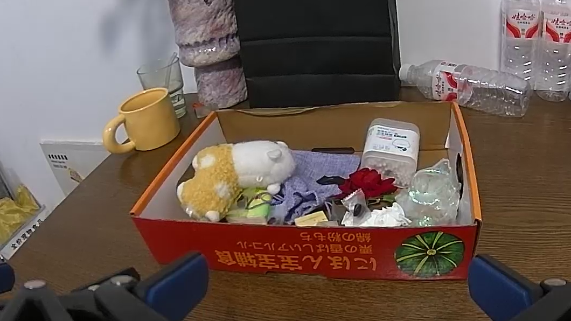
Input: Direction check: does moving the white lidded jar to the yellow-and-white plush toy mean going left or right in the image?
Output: Left
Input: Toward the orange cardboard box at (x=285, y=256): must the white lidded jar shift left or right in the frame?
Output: Left
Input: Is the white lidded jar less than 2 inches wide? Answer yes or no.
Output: No
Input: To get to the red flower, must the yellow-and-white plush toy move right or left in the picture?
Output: Right
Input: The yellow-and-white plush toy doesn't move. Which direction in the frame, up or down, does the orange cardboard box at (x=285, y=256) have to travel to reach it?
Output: Up
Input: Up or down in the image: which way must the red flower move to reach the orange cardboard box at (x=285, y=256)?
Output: Down
